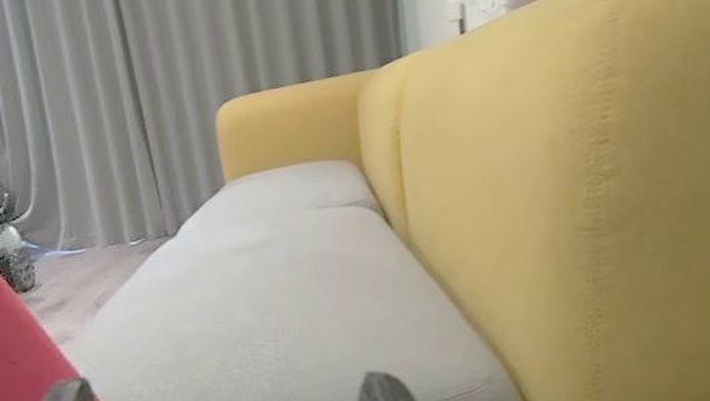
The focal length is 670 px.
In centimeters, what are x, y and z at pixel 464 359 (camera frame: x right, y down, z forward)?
(11.0, 16.0, 68.9)

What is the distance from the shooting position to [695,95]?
1.789ft

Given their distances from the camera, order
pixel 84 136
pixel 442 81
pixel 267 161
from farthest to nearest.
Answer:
pixel 84 136 → pixel 267 161 → pixel 442 81

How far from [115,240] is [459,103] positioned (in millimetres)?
3246

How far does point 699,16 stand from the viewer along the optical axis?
0.549m

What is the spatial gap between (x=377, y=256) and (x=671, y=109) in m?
0.586

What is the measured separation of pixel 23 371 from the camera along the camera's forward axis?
182mm

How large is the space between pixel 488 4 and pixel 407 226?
0.770 meters

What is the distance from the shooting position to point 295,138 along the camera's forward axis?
290.8cm

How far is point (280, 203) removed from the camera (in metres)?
1.814

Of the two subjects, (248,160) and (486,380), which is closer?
(486,380)

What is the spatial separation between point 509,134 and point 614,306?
0.206 metres

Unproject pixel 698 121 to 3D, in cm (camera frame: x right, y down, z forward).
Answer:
(23.8, -5.1, 54.6)

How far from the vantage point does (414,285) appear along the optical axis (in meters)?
0.936

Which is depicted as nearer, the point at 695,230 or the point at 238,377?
the point at 695,230

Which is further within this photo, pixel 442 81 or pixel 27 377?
pixel 442 81

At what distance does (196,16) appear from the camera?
3.699 m

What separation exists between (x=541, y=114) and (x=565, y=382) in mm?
230

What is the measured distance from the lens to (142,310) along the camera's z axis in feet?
2.998

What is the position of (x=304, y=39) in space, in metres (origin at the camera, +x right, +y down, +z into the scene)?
(-0.277, -0.820, 3.742)

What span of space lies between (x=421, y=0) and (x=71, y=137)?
2011 millimetres

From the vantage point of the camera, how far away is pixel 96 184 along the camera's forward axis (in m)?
3.766

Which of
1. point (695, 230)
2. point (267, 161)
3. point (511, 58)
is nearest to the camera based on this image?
point (695, 230)
